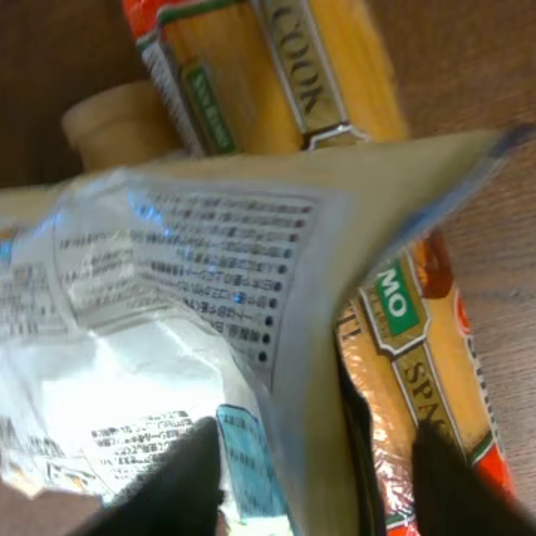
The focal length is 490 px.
How far would the fingers have to move in a straight line to touch the tan roll at (x=118, y=127)? Answer: 14.5 cm
